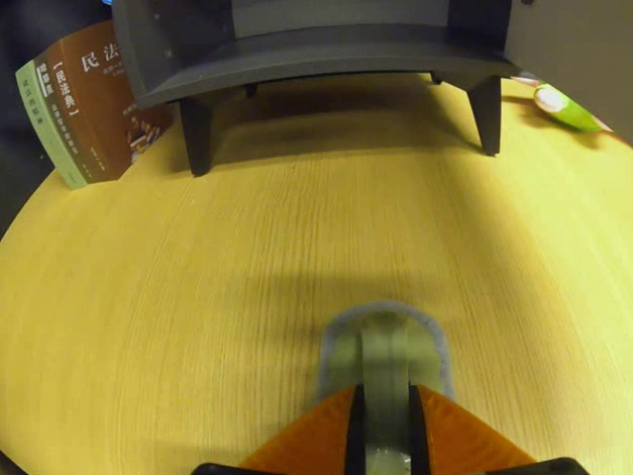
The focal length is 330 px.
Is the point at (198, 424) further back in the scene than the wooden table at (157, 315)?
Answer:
No
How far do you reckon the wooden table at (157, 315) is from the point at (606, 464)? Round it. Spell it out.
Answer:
Twenty-eight centimetres
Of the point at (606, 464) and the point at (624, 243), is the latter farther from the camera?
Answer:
Yes
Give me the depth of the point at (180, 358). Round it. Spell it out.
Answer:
Seventeen centimetres
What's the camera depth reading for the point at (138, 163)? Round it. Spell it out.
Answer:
Thirty-four centimetres
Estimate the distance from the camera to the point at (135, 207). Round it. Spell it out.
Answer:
Twenty-eight centimetres
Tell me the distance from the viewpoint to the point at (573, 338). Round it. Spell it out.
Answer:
Fourteen centimetres
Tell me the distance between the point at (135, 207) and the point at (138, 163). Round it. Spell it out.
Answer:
Ten centimetres
